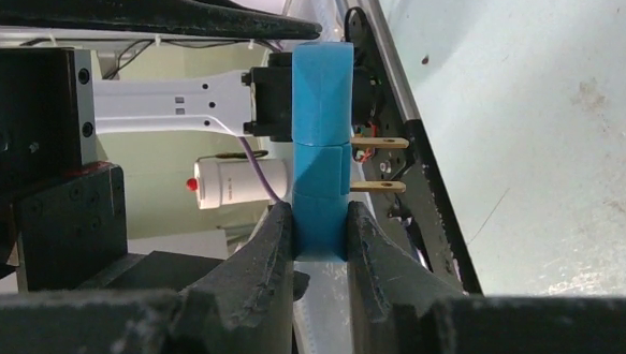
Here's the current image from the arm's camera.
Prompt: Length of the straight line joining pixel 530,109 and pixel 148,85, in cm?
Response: about 32.4 cm

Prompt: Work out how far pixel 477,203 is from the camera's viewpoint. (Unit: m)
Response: about 0.382 m

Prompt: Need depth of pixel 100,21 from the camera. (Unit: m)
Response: about 0.115 m

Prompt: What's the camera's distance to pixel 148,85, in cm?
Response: about 42.4 cm

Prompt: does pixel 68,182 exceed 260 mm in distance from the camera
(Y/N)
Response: N

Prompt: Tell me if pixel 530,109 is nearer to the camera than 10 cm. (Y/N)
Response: N

